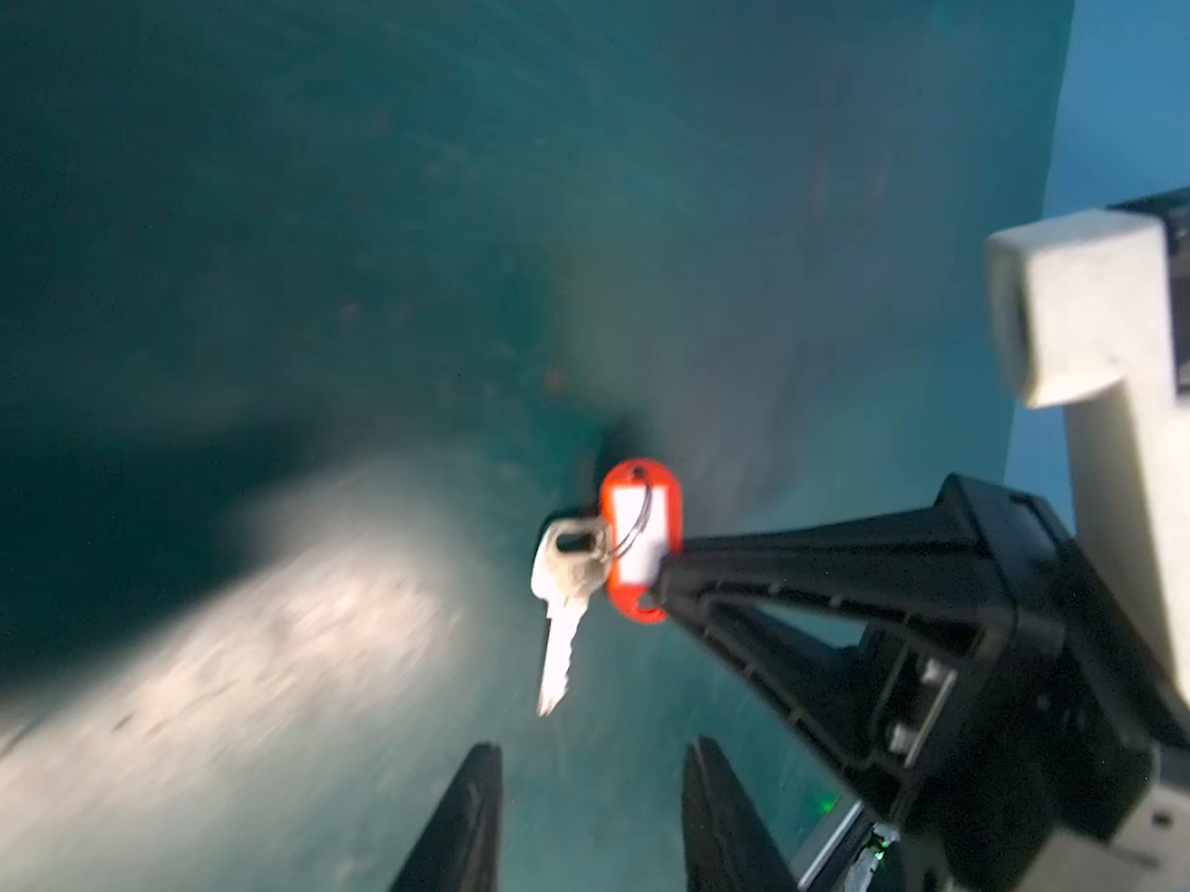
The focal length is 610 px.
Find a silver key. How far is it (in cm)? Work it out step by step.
Pixel: (570, 576)
Edges: (548, 713), (578, 519)
Apparent size = sqrt((578 - 548)^2 + (713 - 519)^2) = 196 px
True size: about 5.1 cm
Depth = focal length * true size / apparent size = 610 * 5.1 / 196 = 15.9 cm
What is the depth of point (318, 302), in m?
0.11
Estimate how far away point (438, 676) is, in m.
0.14
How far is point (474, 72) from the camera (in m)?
0.12
